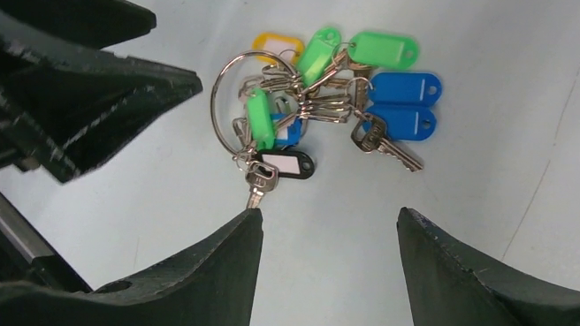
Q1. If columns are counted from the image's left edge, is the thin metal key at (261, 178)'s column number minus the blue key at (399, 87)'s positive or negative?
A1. Negative

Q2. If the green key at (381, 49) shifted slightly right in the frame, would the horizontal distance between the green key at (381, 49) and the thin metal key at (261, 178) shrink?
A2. No

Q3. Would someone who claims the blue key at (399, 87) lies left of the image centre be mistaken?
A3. Yes

